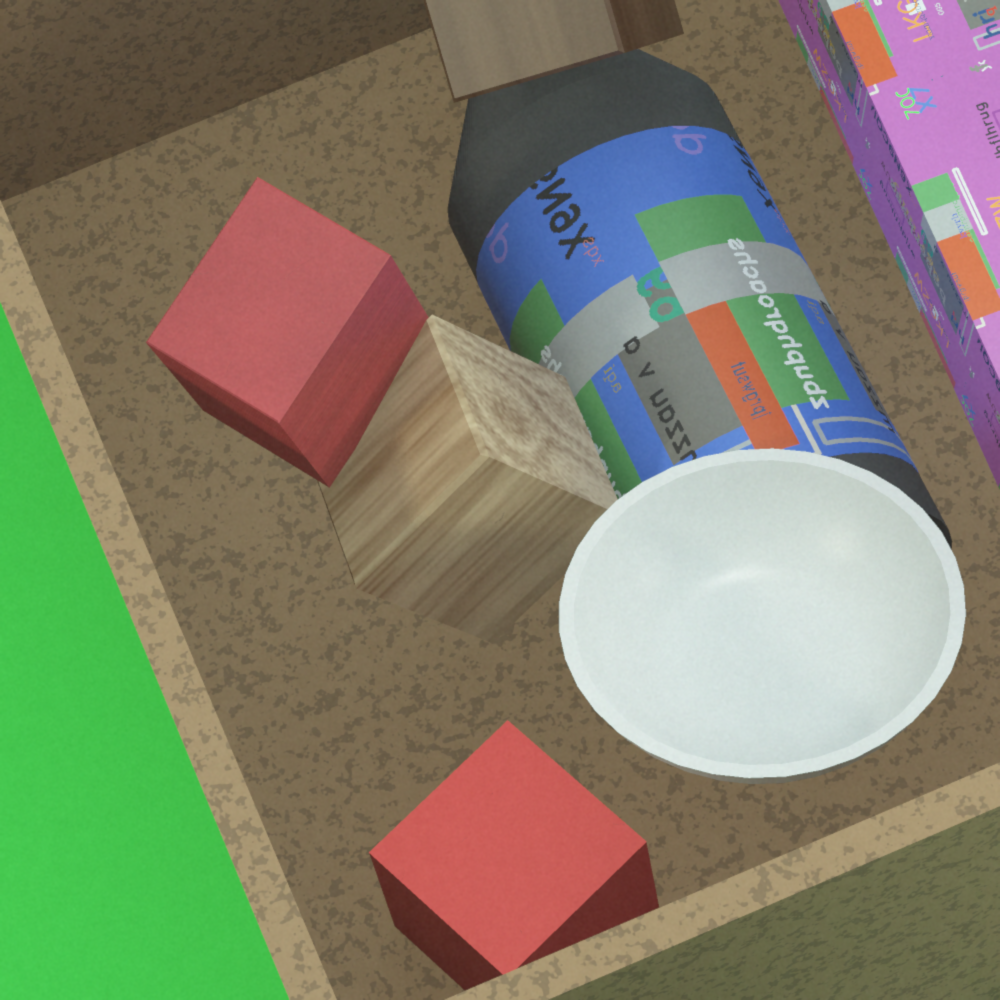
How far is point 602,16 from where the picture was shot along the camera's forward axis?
88.1 cm

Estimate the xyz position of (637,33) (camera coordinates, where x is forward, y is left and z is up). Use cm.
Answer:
(89.2, -3.0, 10.0)

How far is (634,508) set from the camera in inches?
33.59

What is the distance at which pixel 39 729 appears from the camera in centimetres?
94.2

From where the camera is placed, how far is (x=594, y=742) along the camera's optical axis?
923 millimetres

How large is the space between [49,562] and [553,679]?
123 mm

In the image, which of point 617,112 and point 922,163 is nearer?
point 922,163

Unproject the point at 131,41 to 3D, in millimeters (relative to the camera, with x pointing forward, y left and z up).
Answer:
(975, 87, 108)

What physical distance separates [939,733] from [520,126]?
16.3 centimetres

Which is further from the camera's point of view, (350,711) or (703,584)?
(350,711)

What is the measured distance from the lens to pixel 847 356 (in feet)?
2.962

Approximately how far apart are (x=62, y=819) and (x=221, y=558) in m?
0.071

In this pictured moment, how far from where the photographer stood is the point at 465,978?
888mm

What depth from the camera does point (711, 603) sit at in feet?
2.822

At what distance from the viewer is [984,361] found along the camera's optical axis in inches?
32.59

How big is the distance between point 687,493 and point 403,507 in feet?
0.194

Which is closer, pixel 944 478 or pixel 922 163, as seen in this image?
pixel 922 163
